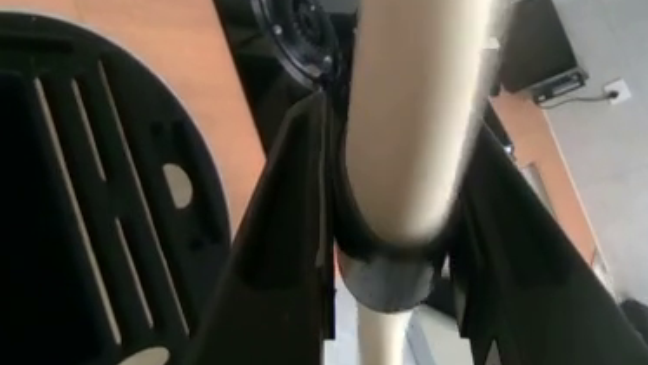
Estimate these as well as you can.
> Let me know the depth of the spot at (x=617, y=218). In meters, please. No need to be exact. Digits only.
2.16
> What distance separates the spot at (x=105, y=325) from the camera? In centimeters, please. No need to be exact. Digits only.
18
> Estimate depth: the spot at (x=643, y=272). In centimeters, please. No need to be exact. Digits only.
211
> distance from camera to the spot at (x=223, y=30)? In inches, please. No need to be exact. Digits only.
25
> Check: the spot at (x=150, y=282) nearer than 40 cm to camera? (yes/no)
Yes.
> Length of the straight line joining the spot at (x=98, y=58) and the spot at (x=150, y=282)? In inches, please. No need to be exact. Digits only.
3
